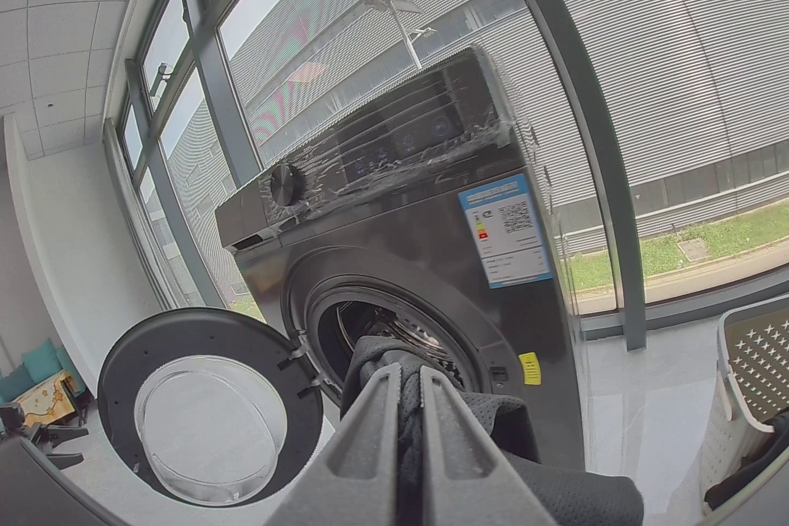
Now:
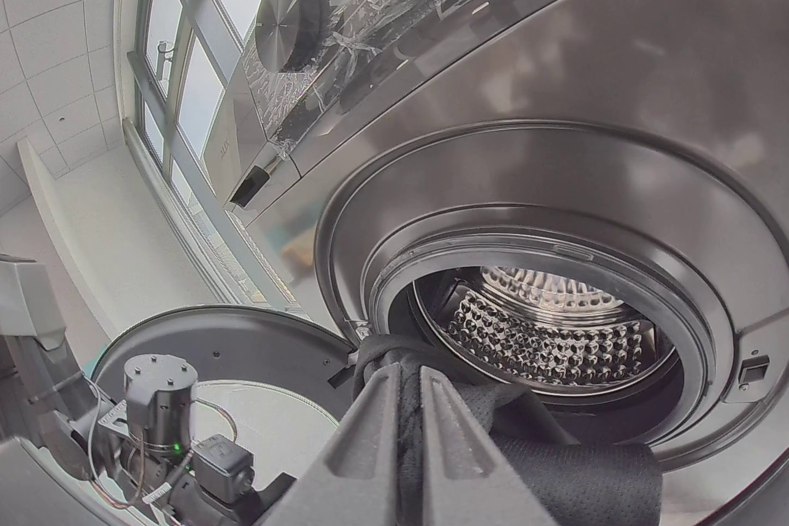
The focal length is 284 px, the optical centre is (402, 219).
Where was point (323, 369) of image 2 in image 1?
[275, 356]
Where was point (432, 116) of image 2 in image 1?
[339, 240]
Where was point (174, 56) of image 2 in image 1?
[171, 79]
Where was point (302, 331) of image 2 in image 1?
[265, 330]
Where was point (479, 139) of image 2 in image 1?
[355, 252]
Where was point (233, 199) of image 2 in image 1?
[234, 245]
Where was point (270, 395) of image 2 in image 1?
[239, 369]
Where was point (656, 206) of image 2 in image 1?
[418, 287]
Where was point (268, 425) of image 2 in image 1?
[235, 386]
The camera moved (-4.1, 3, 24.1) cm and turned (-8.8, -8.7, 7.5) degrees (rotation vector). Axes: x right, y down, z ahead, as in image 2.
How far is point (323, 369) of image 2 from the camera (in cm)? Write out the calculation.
Match in image 1: (275, 356)
Lens distortion: too large to triangulate
Estimated depth ~ 30.9 cm
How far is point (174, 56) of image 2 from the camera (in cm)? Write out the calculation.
Match in image 1: (171, 79)
Lens distortion: too large to triangulate
Estimated depth ~ 146.7 cm
